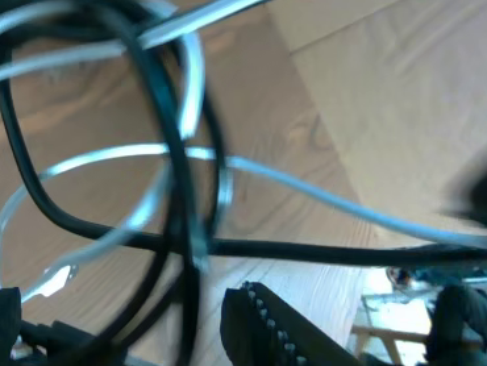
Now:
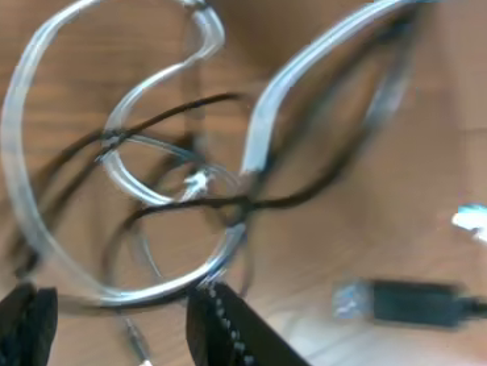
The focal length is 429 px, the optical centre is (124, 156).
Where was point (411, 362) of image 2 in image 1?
[302, 283]
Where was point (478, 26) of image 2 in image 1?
out of view
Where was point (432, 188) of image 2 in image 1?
[277, 114]
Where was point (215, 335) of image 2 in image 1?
on the gripper
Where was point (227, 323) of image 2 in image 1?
on the gripper
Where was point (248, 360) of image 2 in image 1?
on the gripper
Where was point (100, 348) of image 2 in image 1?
out of view
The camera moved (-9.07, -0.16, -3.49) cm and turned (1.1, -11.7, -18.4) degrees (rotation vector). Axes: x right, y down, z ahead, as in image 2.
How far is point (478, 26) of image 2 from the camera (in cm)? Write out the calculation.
Match in image 1: out of view, so can't triangulate
Estimated depth ≈ 68.5 cm
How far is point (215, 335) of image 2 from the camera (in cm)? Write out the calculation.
Match in image 1: it moves with the camera, so can't triangulate
Estimated depth ≈ 8.2 cm
